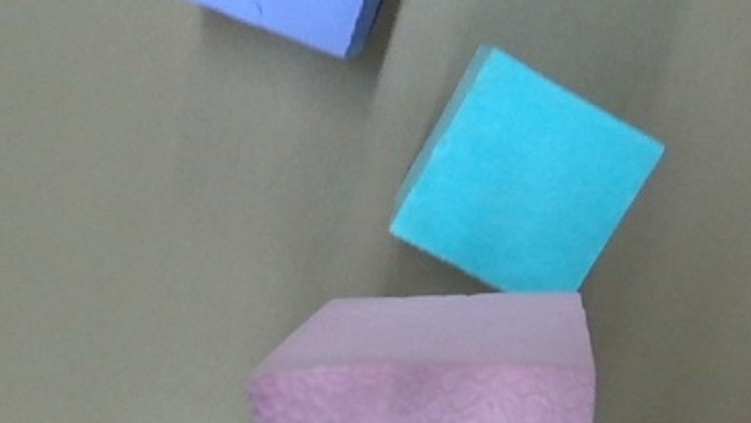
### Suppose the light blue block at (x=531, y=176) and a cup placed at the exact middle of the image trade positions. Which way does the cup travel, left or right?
right

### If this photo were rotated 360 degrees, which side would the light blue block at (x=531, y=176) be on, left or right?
right

